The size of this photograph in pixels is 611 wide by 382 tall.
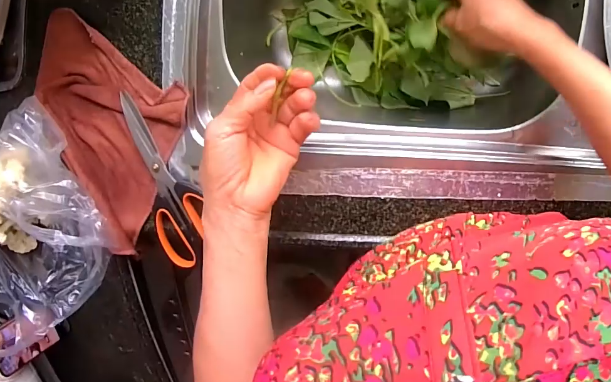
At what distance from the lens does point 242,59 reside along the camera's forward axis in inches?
17.90

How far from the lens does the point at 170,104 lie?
348 mm

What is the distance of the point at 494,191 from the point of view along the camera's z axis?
33.2cm

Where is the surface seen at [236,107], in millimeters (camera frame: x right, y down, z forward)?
(-50, -57, 265)

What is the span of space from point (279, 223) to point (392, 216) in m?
0.111

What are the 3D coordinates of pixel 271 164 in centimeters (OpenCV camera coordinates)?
(-2.6, -1.9, 29.0)

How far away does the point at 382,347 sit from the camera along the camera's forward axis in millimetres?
161

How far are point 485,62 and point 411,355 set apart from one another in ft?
0.998

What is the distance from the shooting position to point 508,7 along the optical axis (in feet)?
0.868

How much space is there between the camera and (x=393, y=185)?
0.347 metres

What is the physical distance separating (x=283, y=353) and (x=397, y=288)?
0.219 feet

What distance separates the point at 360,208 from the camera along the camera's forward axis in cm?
36.2

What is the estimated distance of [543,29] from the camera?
254mm

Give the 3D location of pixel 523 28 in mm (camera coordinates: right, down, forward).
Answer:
(170, -135, 257)

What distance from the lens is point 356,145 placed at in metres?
0.352
